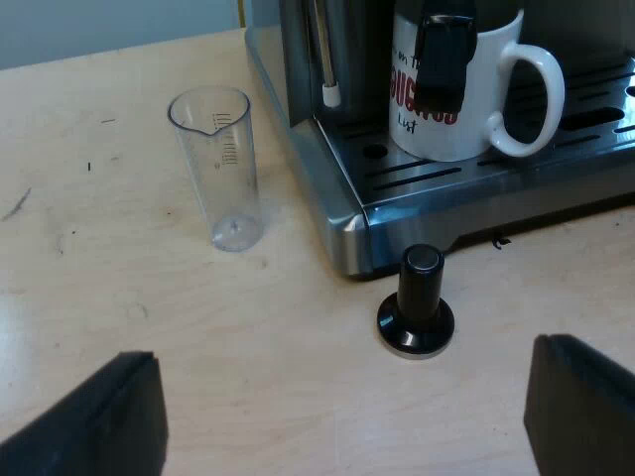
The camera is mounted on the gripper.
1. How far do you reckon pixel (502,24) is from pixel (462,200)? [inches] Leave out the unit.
4.4
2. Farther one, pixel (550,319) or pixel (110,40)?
pixel (110,40)
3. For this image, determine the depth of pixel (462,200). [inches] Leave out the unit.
15.9
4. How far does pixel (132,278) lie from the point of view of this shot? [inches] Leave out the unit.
17.1
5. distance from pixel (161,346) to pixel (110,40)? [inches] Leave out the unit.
21.9
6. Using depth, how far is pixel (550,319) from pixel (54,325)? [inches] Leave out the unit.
13.0
